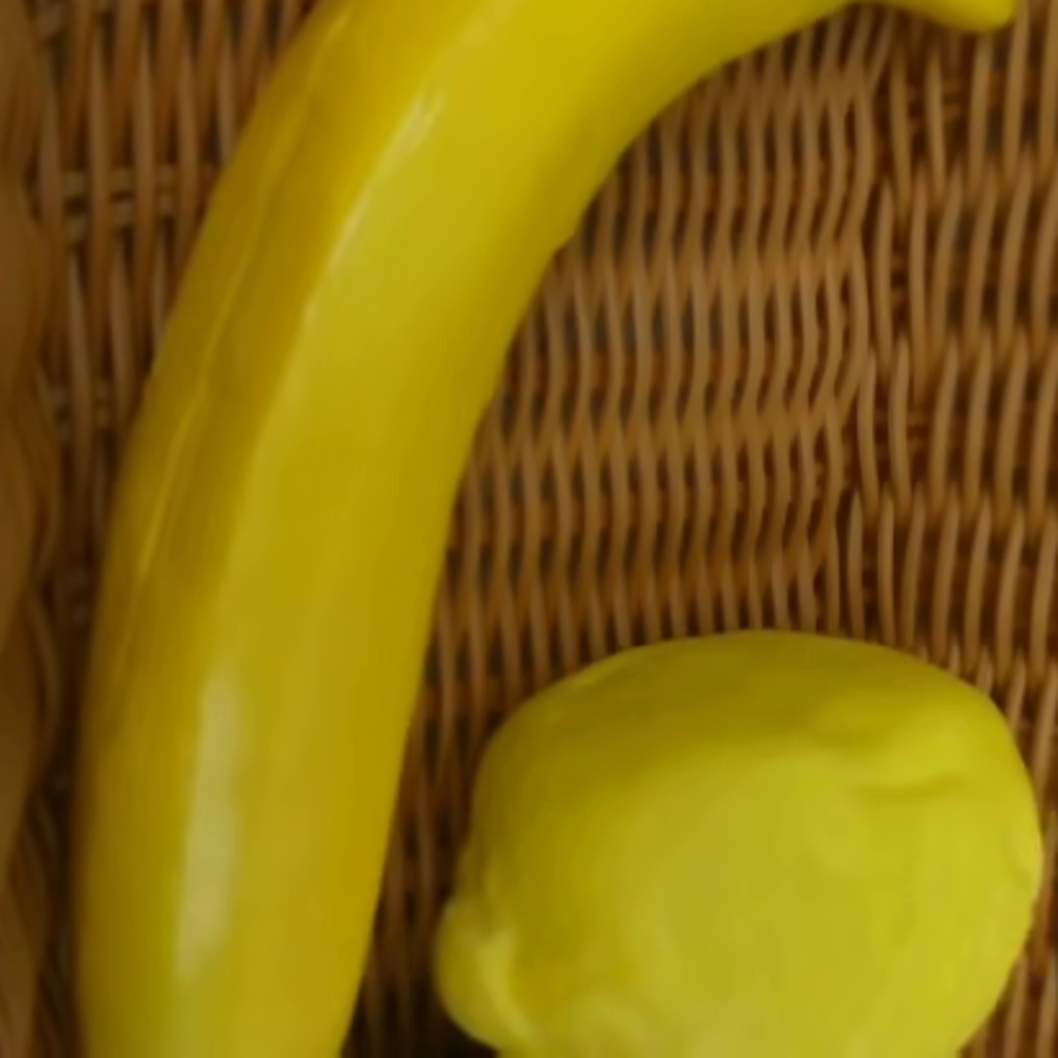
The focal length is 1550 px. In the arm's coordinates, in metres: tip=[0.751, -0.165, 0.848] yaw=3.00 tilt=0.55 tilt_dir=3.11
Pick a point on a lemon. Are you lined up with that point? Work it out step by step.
Lemon: at (742, 853)
Where the gripper would land: (227, 629)
Offset right in the image ≈ 0.052 m
Offset up in the image ≈ -0.033 m
Image right, in the arm's axes = (cos(yaw), sin(yaw)) = (cos(3.00), sin(3.00)) = (-0.990, 0.141)
Image up, in the arm's axes = (-sin(yaw), cos(yaw)) = (-0.141, -0.990)
Move = offset right × image right + offset up × image up = 0.052 × (-0.990, 0.141) + (-0.033) × (-0.141, -0.990) = (-0.047, 0.040) m
New position = tip + move = (0.751, -0.165) + (-0.047, 0.040) = (0.704, -0.125) m
Length of the move = √((-0.047)² + 0.040²) = 0.062 m
Lined up (within 0.02 m)? 0.062 ≥ 0.02, so no
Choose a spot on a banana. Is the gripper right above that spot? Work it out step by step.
Banana: at (366, 415)
Where the gripper would land: (227, 629)
Offset right in the image ≈ 0.018 m
Offset up in the image ≈ 0.019 m
Image right, in the arm's axes = (cos(yaw), sin(yaw)) = (cos(3.00), sin(3.00)) = (-0.990, 0.141)
Image up, in the arm's axes = (-sin(yaw), cos(yaw)) = (-0.141, -0.990)
Move = offset right × image right + offset up × image up = 0.018 × (-0.990, 0.141) + 0.019 × (-0.141, -0.990) = (-0.020, -0.016) m
New position = tip + move = (0.751, -0.165) + (-0.020, -0.016) = (0.731, -0.181) m
Length of the move = √((-0.020)² + (-0.016)²) = 0.026 m
Lined up (within 0.02 m)? 0.026 ≥ 0.02, so no
